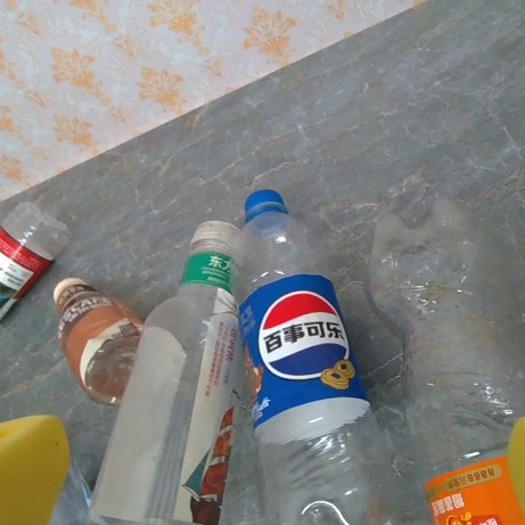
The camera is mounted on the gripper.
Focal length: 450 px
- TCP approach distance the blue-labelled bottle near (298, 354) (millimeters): 117
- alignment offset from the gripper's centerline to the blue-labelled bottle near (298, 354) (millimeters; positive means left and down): [-6, 66]
